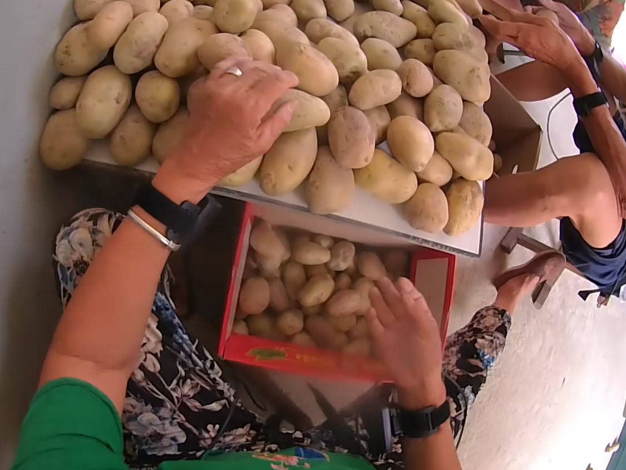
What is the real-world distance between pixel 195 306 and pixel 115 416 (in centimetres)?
49.1

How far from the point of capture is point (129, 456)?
295mm

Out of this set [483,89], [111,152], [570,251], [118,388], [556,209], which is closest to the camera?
[118,388]

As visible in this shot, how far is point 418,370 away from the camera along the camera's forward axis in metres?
0.334

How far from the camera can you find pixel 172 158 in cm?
27.1

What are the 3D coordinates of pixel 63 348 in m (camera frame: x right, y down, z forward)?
(-0.200, 0.092, 0.212)

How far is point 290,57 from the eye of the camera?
31.8 centimetres

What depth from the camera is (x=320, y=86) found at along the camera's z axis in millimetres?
340

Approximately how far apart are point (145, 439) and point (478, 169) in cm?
49.8

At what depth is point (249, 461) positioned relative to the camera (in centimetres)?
23.8

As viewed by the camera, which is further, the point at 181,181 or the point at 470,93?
the point at 470,93

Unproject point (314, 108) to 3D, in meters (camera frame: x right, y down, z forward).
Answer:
(0.003, -0.127, 0.327)

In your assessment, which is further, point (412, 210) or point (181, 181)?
point (412, 210)

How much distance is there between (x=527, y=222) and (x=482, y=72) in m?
0.296

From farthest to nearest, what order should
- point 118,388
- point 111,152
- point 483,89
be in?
point 483,89 > point 111,152 > point 118,388

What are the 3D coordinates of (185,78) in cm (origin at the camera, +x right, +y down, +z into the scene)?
(-13.4, -17.0, 32.4)

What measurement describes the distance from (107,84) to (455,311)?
3.084ft

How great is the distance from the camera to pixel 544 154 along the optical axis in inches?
28.57

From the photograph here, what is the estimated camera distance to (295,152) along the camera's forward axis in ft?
1.155

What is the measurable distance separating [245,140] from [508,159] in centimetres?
83.2

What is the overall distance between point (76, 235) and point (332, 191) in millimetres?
262

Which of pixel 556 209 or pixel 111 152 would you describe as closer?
pixel 111 152

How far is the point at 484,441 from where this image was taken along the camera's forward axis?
0.811m
